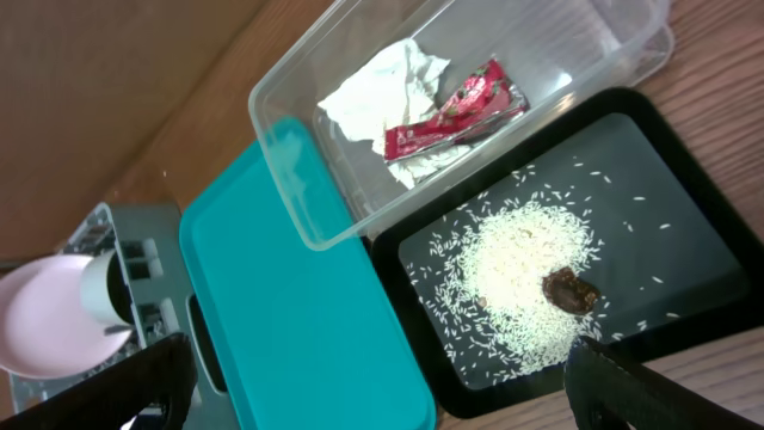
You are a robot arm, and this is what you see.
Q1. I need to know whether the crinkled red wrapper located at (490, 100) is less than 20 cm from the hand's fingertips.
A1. No

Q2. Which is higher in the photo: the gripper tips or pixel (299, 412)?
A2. The gripper tips

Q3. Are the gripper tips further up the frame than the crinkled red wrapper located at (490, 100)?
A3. No

